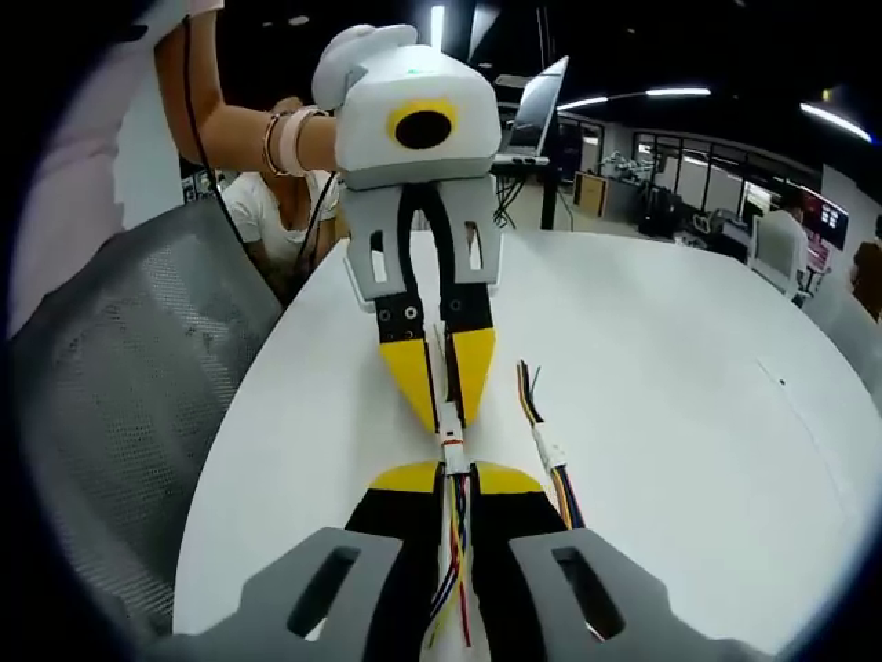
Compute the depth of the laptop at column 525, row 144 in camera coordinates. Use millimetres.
537 mm
